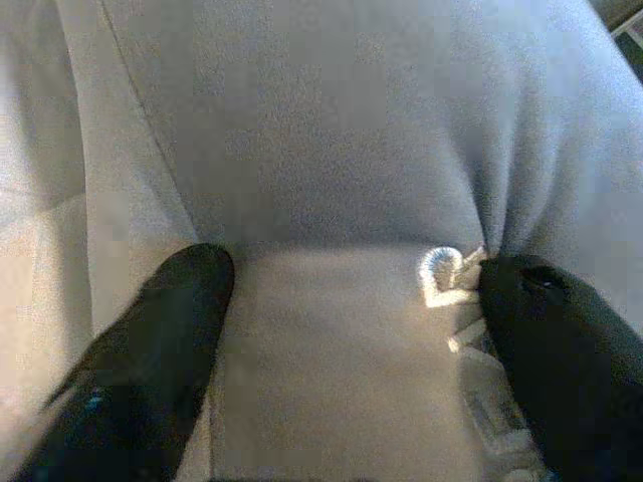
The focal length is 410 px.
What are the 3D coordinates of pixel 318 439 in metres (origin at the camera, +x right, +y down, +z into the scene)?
(-0.002, 0.039, 0.082)

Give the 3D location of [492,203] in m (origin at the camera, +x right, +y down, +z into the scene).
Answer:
(0.039, -0.010, 0.098)

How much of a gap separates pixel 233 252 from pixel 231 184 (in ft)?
0.055

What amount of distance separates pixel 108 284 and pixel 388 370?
2.81 inches

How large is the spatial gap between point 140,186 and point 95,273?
2.6cm

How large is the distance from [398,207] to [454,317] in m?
0.028

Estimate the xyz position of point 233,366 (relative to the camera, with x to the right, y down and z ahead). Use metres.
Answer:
(-0.021, 0.027, 0.091)

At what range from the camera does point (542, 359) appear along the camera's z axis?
74 millimetres

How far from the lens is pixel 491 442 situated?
8.0cm

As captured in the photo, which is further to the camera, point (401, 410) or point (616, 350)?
point (401, 410)

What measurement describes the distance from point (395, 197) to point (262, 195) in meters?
0.030

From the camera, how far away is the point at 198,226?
0.102m

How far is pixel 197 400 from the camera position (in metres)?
0.074

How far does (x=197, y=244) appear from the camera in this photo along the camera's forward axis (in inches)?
4.05

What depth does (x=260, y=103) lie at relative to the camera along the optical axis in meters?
0.088

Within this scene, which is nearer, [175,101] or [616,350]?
[616,350]

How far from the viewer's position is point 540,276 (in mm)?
80

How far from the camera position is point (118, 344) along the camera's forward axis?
6.3 centimetres

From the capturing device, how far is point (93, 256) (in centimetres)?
10.4

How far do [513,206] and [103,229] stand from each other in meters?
0.101
